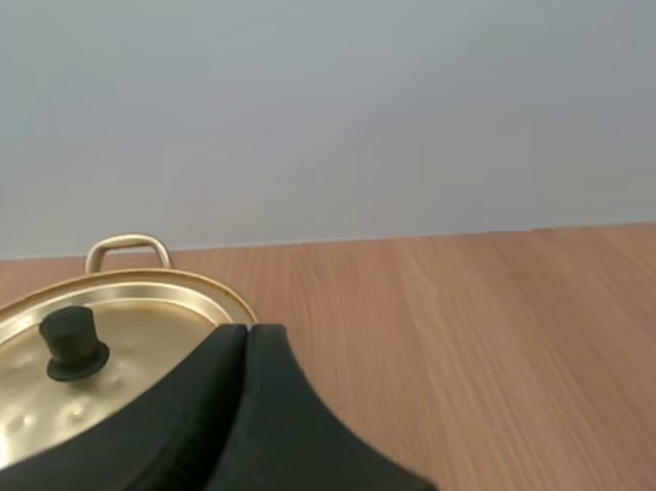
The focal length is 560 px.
Of the spot at (x=129, y=22) and the flat golden lid at pixel (x=151, y=352), the shallower in depth is the flat golden lid at pixel (x=151, y=352).
The spot at (x=30, y=121) lies at roughly 445 millimetres from the camera.
The segment joining the spot at (x=129, y=22) and the flat golden lid at pixel (x=151, y=352) has a length of 271 millimetres.
In camera coordinates, the spot at (x=514, y=330) has a depth of 384 millimetres.
